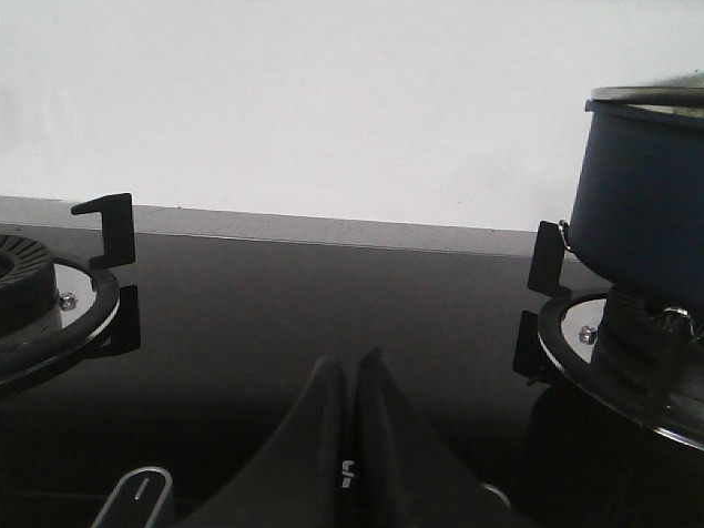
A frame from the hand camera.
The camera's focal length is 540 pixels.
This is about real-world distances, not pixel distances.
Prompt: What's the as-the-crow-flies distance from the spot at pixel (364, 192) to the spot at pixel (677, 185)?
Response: 14 in

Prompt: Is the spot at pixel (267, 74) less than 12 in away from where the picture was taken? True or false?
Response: false

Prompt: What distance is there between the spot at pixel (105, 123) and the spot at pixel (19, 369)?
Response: 13 in

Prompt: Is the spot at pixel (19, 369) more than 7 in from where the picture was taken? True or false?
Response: true

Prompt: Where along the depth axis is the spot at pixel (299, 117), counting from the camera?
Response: 21 in

